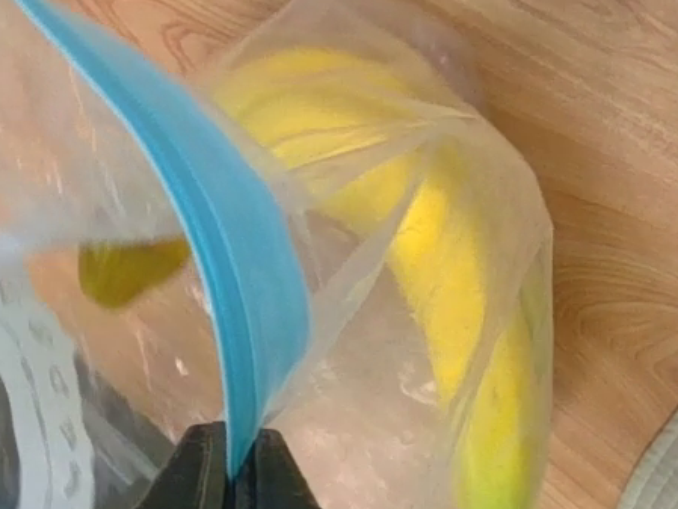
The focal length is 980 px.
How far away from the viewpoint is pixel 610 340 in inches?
13.08

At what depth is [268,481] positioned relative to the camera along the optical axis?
114mm

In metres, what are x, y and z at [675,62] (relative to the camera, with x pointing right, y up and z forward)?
(0.098, 0.056, 0.305)

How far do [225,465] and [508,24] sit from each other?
23.8cm

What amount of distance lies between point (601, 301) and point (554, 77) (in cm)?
7.4

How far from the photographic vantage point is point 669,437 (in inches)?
12.79

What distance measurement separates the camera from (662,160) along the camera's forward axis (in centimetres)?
31.2

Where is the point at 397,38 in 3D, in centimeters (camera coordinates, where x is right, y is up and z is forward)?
(1.9, 7.3, 34.4)

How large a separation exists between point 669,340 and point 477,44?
114 mm

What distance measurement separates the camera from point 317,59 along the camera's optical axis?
333 millimetres

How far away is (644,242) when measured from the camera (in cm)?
32.1

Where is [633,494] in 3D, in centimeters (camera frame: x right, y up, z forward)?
(9.9, -8.2, 33.7)

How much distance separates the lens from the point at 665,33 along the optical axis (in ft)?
0.999

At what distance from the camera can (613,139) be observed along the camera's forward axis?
12.54 inches

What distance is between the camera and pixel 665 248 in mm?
318
